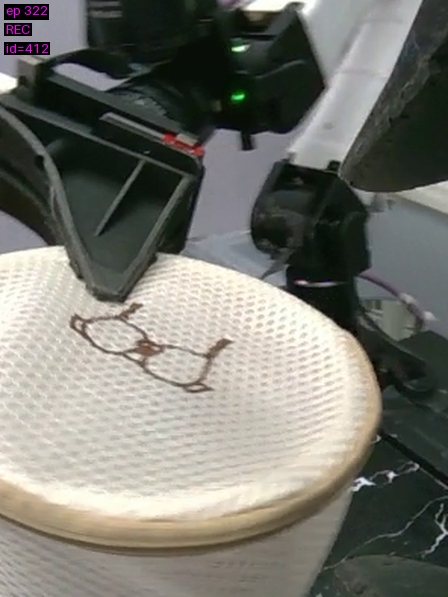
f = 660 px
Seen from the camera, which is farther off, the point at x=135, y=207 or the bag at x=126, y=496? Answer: The point at x=135, y=207 lies farther out.
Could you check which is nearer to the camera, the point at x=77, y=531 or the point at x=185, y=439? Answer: That's the point at x=77, y=531.
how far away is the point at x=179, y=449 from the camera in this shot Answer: I'd say 18.5cm.
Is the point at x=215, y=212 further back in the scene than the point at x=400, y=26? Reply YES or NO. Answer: YES.
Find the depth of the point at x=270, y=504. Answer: It's 17.1cm away.
